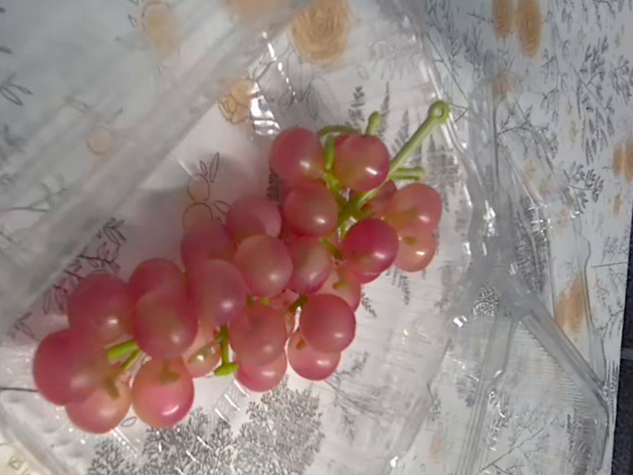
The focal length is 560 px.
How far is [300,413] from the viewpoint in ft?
0.771

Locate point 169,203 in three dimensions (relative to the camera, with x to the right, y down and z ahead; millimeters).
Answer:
(-49, -10, 178)

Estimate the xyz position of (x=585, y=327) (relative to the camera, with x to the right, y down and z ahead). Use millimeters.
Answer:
(220, 71, 517)

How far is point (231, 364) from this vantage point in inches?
6.75

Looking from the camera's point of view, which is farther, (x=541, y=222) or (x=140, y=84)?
(x=541, y=222)

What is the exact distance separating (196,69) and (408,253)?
0.106m

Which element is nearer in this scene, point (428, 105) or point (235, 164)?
point (235, 164)

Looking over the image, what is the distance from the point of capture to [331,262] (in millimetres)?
206

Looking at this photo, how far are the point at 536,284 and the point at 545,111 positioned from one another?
11.3 centimetres

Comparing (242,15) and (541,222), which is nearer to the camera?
(242,15)

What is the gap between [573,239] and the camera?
48.3 cm

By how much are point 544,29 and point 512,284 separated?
0.540 ft

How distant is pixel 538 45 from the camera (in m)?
0.407

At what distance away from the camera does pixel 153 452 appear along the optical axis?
17.7 centimetres

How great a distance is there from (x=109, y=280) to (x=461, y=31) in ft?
0.823

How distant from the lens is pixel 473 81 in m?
0.339

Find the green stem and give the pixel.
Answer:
[411,146]

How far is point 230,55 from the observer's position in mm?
196
